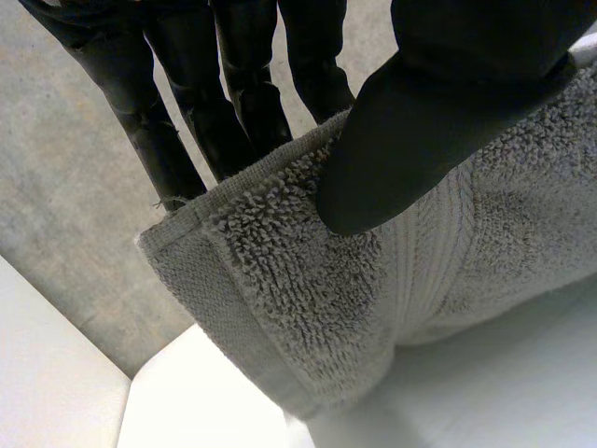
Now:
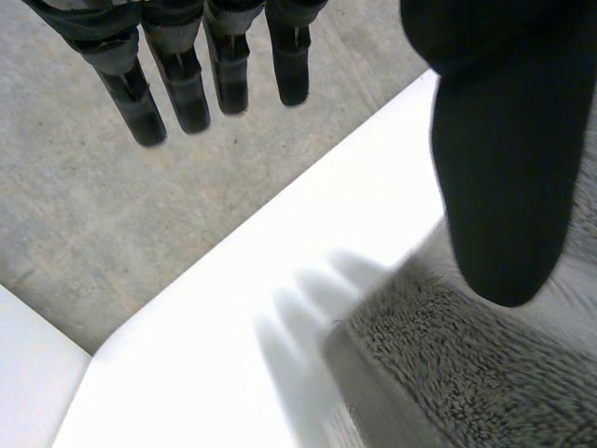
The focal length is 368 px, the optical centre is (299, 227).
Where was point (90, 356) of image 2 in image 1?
[130, 379]
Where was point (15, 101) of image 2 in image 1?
[96, 202]
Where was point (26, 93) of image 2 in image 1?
[103, 197]
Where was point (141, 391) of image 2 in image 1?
[181, 402]
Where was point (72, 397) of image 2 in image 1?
[123, 407]
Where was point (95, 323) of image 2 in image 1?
[133, 355]
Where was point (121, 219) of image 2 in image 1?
[158, 281]
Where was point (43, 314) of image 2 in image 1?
[98, 347]
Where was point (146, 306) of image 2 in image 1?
[172, 343]
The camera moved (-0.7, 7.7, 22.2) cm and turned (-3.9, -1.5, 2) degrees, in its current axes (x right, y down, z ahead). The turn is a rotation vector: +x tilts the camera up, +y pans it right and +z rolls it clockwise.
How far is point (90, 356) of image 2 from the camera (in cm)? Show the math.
Same point in image 1: (130, 379)
Lens distortion: small
Corrected for the turn = (130, 379) rotated by (3.9, 1.5, -2) degrees = (150, 354)
Shift in x = 150 - 90 = 60 px
Pixels from centre = 150 - 299 = -149 px
Depth = (focal length * move right - pixels from centre * move ahead) / shift = (368 * (-0.7) - (-149) * 22.2) / 60 = (-257.6 - (-3307.8)) / 60 = 3050.2 / 60 = 50.8 cm
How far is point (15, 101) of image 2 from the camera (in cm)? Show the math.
Same point in image 1: (96, 202)
Lens distortion: small
Corrected for the turn = (96, 202) rotated by (3.9, 1.5, -2) degrees = (106, 184)
Shift in x = 106 - 15 = 91 px
Pixels from centre = 106 - 299 = -193 px
Depth = (focal length * move right - pixels from centre * move ahead) / shift = (368 * (-0.7) - (-193) * 22.2) / 91 = (-257.6 - (-4284.6)) / 91 = 4027 / 91 = 44.3 cm
